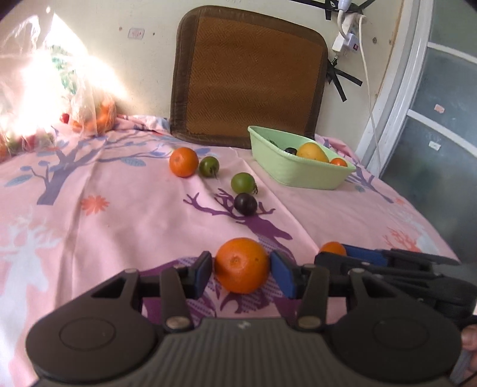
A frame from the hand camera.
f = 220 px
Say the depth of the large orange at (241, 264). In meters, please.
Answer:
0.137 m
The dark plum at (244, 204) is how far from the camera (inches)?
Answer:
9.2 in
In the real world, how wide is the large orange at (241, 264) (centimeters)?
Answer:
3.6 cm
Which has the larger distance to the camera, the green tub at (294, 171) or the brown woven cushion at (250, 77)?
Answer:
the brown woven cushion
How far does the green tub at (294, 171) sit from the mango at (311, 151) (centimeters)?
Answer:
7.5 cm
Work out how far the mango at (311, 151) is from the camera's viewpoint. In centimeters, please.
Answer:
36.2 cm
